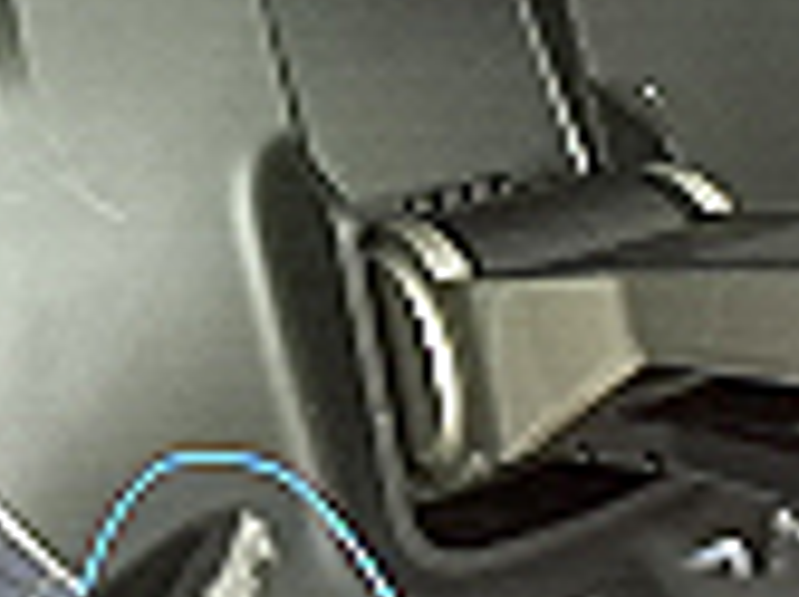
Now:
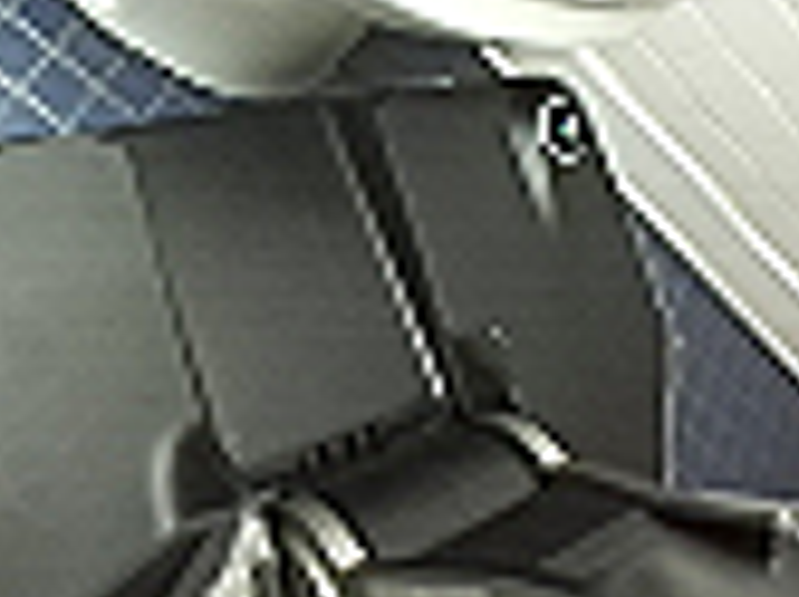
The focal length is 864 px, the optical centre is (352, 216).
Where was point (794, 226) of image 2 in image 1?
out of view
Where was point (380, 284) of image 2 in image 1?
[514, 24]
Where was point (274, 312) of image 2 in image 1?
[386, 43]
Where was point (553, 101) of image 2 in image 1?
out of view
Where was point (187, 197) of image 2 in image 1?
out of view
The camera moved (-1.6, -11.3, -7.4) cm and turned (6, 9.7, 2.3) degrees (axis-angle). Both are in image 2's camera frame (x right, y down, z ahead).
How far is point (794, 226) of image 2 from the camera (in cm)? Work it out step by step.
Same point in image 1: out of view, so can't triangulate
Depth ≈ 110.0 cm
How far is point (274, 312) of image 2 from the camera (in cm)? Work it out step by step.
Same point in image 1: (386, 43)
Lens distortion: small
Corrected for the turn = (386, 43) rotated by (-6, -9.7, -2.3) degrees = (234, 136)
Shift in y = 136 - 312 = -176 px
Pixels from centre = 136 - 216 = -80 px
Depth = (focal length * move down - pixels from centre * move ahead) / shift = (864 * (-11.3) - (-80) * (-7.4)) / (-176) = (-9763.2 - 592) / (-176) = -10355.2 / (-176) = 58.8 cm
